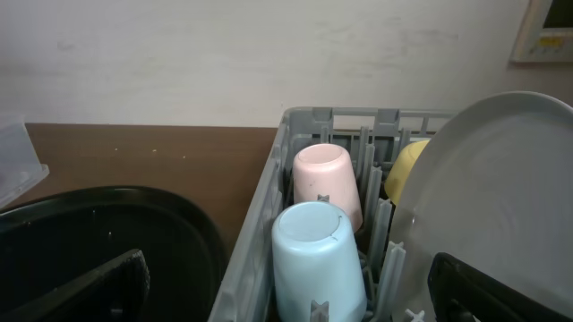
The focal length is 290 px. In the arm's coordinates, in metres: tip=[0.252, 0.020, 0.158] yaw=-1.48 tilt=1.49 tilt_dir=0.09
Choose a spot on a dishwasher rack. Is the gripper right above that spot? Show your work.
Dishwasher rack: at (249, 271)
Spot straight below the gripper: below the image
Error right in the image ≈ -0.026 m
Error up in the image ≈ 0.070 m
Image right, in the arm's axes = (cos(yaw), sin(yaw)) = (cos(-1.48), sin(-1.48)) = (0.091, -0.996)
Image up, in the arm's axes = (-sin(yaw), cos(yaw)) = (0.996, 0.091)
Move = error right · image right + error up · image up = -0.026 · (0.091, -0.996) + 0.070 · (0.996, 0.091) = (0.067, 0.032) m
Target = tip + move = (0.252, 0.020) + (0.067, 0.032) = (0.319, 0.052) m
Distance to move = √(0.067² + 0.032²) = 0.074 m
Lined up (within 0.02 m)? 0.074 ≥ 0.02, so no
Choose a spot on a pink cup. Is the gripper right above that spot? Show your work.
Pink cup: at (323, 173)
Spot straight below the gripper: below the image
Error right in the image ≈ 0.034 m
Error up in the image ≈ 0.169 m
Image right, in the arm's axes = (cos(yaw), sin(yaw)) = (cos(-1.48), sin(-1.48)) = (0.091, -0.996)
Image up, in the arm's axes = (-sin(yaw), cos(yaw)) = (0.996, 0.091)
Move = error right · image right + error up · image up = 0.034 · (0.091, -0.996) + 0.169 · (0.996, 0.091) = (0.171, -0.018) m
Target = tip + move = (0.252, 0.020) + (0.171, -0.018) = (0.423, 0.002) m
Distance to move = √(0.171² + (-0.018)²) = 0.172 m
Lined up (within 0.02 m)? 0.172 ≥ 0.02, so no
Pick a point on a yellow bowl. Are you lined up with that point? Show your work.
Yellow bowl: at (410, 152)
Spot straight below the gripper: below the image
Error right in the image ≈ 0.137 m
Error up in the image ≈ 0.221 m
Image right, in the arm's axes = (cos(yaw), sin(yaw)) = (cos(-1.48), sin(-1.48)) = (0.091, -0.996)
Image up, in the arm's axes = (-sin(yaw), cos(yaw)) = (0.996, 0.091)
Move = error right · image right + error up · image up = 0.137 · (0.091, -0.996) + 0.221 · (0.996, 0.091) = (0.233, -0.116) m
Target = tip + move = (0.252, 0.020) + (0.233, -0.116) = (0.485, -0.096) m
Distance to move = √(0.233² + (-0.116)²) = 0.260 m
Lined up (within 0.02 m)? 0.260 ≥ 0.02, so no
